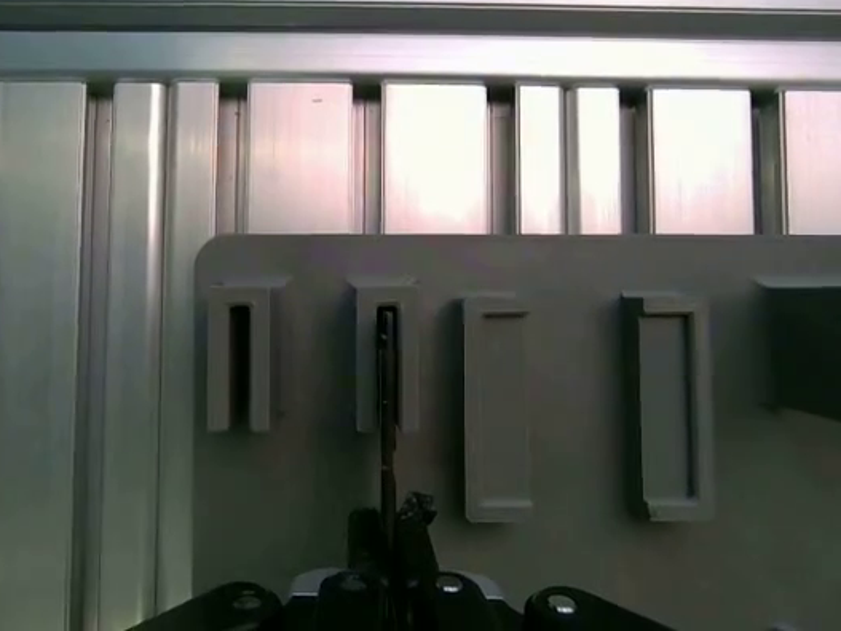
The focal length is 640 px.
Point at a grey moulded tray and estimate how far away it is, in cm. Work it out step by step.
Pixel: (600, 440)
Edges: (520, 597), (522, 236)
Size in pixels = sqrt((522 - 520)^2 + (597 - 236)^2) = 361 px
True size: about 10.0 cm
Depth = focal length * true size / size in pixels = 640 * 10.0 / 361 = 17.7 cm
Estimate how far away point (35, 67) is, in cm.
18.5
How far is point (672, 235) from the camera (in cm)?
18.0
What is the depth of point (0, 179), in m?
0.184
